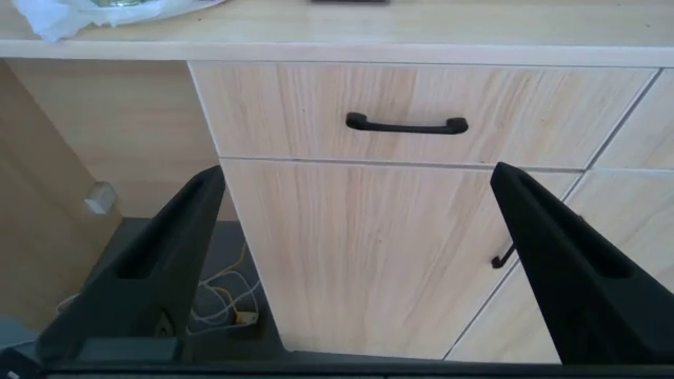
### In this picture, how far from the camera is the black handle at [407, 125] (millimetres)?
386 millimetres

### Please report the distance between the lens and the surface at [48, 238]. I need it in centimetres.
109.4 centimetres

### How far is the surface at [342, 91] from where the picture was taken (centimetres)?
36.1 centimetres

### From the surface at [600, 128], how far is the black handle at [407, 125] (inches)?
9.1 inches

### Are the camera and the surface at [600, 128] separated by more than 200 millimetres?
Yes

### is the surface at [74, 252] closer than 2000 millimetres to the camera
Yes

